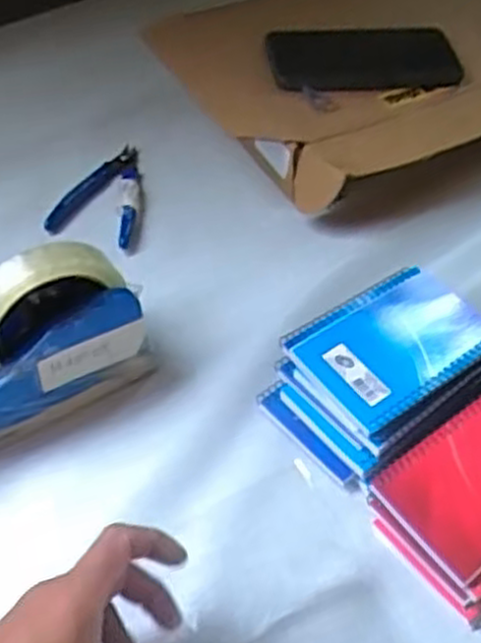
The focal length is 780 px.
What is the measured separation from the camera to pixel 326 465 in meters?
0.516

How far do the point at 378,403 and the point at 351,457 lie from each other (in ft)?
0.129

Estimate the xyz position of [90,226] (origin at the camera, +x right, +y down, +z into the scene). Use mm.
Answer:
(-118, -75, 632)

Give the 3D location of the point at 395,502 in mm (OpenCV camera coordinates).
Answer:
(97, 113, 484)

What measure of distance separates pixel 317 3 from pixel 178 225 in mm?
270

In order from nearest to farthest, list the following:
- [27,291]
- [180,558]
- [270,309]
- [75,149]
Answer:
[180,558] < [27,291] < [270,309] < [75,149]

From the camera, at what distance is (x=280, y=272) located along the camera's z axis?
611 mm

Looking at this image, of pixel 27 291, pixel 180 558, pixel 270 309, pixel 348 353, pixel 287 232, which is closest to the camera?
pixel 180 558

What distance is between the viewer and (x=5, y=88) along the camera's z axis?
752mm

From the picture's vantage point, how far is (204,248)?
0.630 metres

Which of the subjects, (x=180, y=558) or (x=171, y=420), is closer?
(x=180, y=558)

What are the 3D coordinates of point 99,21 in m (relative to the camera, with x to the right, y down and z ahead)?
(-0.140, -0.301, 0.789)

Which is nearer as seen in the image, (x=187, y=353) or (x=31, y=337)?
(x=31, y=337)

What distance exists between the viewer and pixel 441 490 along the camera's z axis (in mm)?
489

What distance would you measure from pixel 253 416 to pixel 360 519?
10.0cm

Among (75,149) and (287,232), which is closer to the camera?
(287,232)

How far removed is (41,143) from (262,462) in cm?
37.2

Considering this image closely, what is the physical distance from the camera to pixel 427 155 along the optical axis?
2.058ft

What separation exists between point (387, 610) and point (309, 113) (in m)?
0.395

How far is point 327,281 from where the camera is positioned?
2.008 ft

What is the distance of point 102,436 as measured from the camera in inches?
20.80

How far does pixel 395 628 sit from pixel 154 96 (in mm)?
504

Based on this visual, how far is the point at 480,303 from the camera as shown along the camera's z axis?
0.602 m
